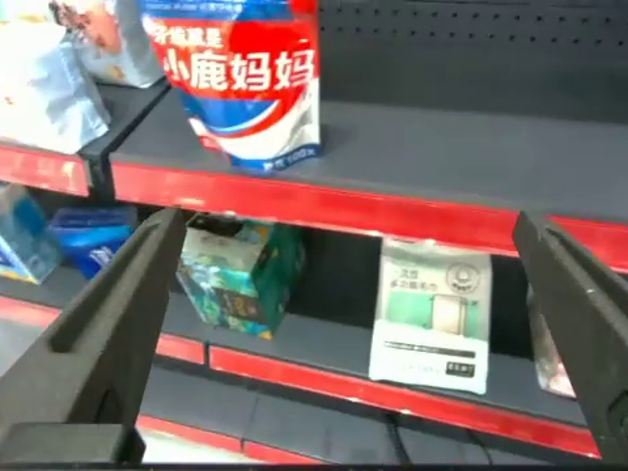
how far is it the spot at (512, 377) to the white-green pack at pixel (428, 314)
About 166mm apart.
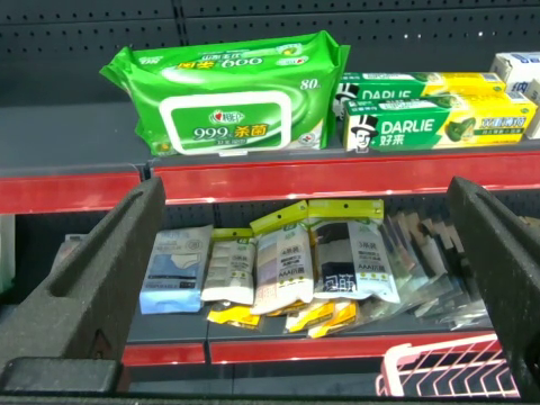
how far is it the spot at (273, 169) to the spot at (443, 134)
About 189mm apart.
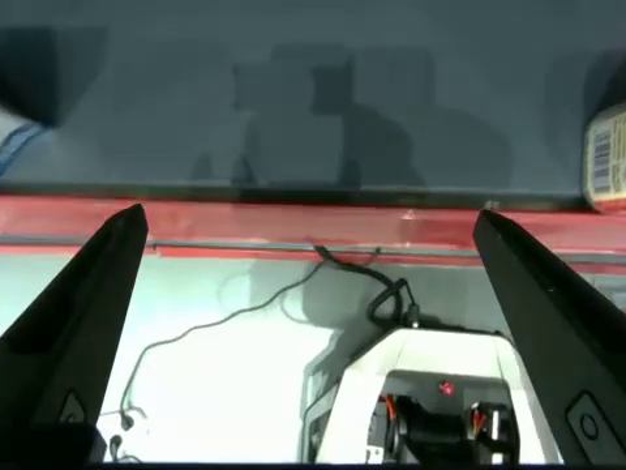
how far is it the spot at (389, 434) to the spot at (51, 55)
About 913mm apart.
